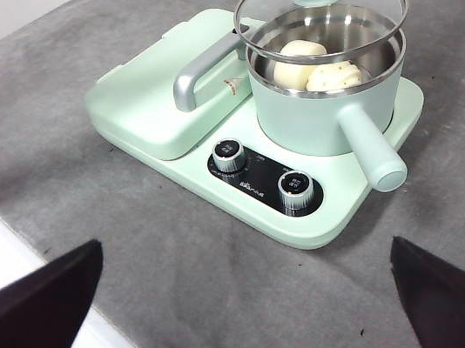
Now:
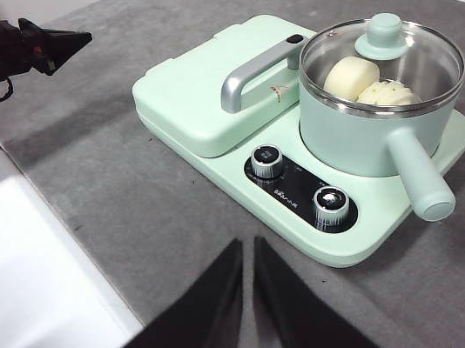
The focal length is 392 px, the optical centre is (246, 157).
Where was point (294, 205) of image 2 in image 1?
[261, 195]
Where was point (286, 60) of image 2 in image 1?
[235, 51]
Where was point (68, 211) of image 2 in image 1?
[35, 236]
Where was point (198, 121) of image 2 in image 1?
[155, 124]
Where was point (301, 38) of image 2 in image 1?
[247, 28]
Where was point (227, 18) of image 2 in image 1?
[176, 17]
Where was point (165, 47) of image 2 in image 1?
[116, 54]
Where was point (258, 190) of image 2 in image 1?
[223, 185]
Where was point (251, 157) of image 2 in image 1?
[212, 154]
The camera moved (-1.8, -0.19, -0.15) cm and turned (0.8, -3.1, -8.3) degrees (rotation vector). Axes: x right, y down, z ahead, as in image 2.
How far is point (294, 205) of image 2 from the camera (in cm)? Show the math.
Same point in image 1: (261, 195)
Lens distortion: small
Without the rotation = (261, 195) rotated by (-0.8, 3.1, 8.3) degrees = (276, 204)
Disparity in x = 276 − 294 = -18 px
Pixels from centre = 276 − 246 = 30 px
Depth = (focal length × move right − pixels from centre × move ahead) ÷ disparity = (392 × (-1.8) − 30 × (-0.15)) ÷ (-18) = (-705.6 − (-4.5)) ÷ (-18) = -701.1 ÷ (-18) = 39.0 cm
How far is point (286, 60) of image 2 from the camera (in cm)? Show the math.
Same point in image 1: (235, 51)
Lens distortion: small
Without the rotation = (235, 51) rotated by (-0.8, 3.1, 8.3) degrees = (271, 58)
Disparity in x = 271 − 286 = -15 px
Pixels from centre = 271 − 246 = 25 px
Depth = (focal length × move right − pixels from centre × move ahead) ÷ disparity = (392 × (-1.8) − 25 × (-0.15)) ÷ (-15) = (-705.6 − (-3.75)) ÷ (-15) = -701.85 ÷ (-15) = 46.8 cm
